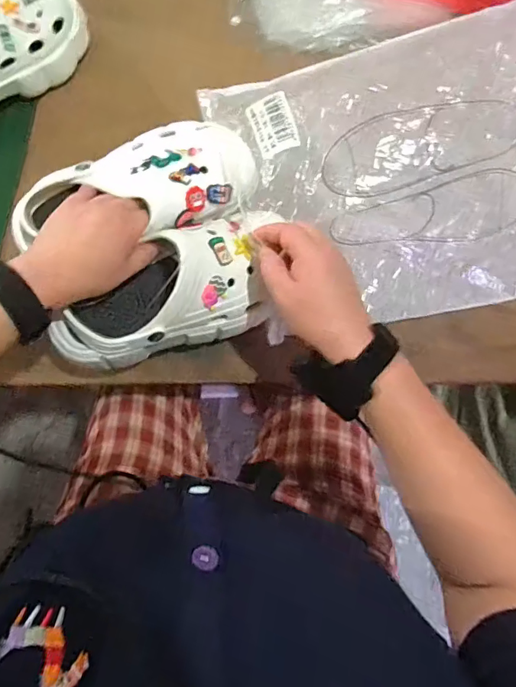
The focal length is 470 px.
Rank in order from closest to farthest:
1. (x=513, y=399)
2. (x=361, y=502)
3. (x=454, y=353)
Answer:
1. (x=454, y=353)
2. (x=361, y=502)
3. (x=513, y=399)

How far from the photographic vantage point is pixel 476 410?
2.818 feet

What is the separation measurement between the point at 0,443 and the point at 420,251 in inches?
38.07

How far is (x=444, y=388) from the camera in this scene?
2.972 ft

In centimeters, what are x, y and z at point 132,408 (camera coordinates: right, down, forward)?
(-17.1, 8.0, 62.8)

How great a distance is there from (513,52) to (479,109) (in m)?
0.063

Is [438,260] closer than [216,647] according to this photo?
No

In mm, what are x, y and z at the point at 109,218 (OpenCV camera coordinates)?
(-129, -110, 382)

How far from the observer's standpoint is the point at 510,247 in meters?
0.495

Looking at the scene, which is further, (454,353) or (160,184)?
(454,353)

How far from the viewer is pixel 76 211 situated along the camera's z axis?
0.382 meters

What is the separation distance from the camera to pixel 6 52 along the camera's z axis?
0.480m

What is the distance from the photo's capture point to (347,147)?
43.1 cm

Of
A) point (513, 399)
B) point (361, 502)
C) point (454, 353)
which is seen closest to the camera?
point (454, 353)

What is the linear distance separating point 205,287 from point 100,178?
0.145 m

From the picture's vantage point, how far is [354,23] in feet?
1.835

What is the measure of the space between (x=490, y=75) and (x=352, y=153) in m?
0.144

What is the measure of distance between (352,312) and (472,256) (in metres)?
0.198

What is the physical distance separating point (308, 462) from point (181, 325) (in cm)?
28.7

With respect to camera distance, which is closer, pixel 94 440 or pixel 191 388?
pixel 94 440

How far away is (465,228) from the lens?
473mm

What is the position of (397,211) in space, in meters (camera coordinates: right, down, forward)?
(0.131, -0.131, 0.453)

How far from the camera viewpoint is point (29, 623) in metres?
0.232
